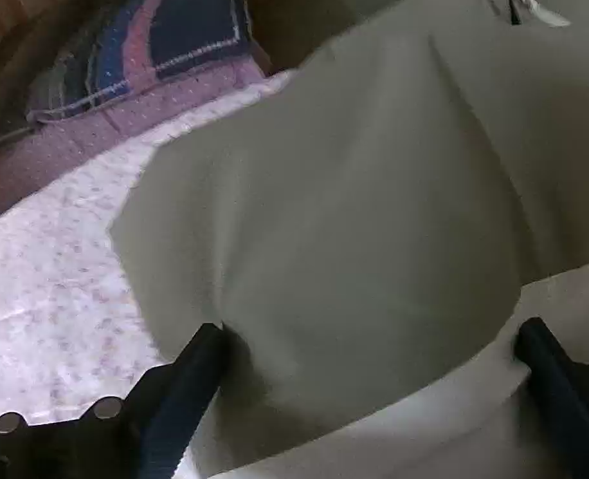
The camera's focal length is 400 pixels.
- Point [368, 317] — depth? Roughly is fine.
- Maybe 11 cm.
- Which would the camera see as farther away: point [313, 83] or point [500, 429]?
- That would be point [313, 83].
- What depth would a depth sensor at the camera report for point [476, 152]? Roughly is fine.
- That's 11 cm.
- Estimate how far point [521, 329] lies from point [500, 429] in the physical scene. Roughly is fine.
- Looks like 3 cm.
